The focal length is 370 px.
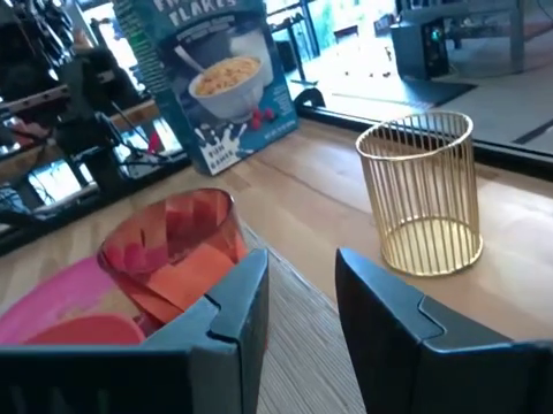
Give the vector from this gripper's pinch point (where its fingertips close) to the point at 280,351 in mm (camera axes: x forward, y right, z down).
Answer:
(160, -8, 83)

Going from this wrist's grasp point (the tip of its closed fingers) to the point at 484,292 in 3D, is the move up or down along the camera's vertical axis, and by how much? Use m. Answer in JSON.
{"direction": "down", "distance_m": 0.039}

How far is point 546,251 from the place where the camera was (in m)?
0.27

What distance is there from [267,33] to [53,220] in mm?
464

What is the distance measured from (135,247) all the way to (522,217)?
299 millimetres

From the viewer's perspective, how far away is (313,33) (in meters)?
3.65

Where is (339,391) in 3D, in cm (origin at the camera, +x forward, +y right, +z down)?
(22.9, 3.8, 11.1)

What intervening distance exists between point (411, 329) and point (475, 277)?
0.24 meters

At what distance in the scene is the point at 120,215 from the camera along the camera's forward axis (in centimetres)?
59.5

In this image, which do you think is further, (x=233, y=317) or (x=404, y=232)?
(x=404, y=232)

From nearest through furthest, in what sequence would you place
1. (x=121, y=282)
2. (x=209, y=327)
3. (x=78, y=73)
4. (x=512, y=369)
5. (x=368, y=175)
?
(x=512, y=369) < (x=209, y=327) < (x=121, y=282) < (x=368, y=175) < (x=78, y=73)

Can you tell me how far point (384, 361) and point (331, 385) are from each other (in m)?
0.18

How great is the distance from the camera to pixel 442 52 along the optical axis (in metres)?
3.20

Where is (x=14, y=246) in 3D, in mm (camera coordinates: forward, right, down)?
(614, -425, 65)

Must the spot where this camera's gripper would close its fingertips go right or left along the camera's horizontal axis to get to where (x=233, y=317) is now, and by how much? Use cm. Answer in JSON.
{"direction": "left", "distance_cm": 1.8}

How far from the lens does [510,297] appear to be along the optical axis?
0.25 m

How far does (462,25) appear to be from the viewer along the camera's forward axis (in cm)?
315.2

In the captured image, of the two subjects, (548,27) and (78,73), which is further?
(548,27)

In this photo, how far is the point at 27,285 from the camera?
0.48m

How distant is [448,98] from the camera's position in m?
2.80

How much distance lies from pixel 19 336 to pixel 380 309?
395mm

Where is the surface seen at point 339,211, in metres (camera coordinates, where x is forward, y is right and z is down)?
(0.404, 0.066, 0.004)

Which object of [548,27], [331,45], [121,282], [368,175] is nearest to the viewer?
[121,282]

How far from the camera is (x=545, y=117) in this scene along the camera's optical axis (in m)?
2.12

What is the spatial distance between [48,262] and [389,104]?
296.2cm

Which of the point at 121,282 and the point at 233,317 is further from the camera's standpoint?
the point at 121,282

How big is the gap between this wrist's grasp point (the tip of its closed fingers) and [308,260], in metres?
0.24
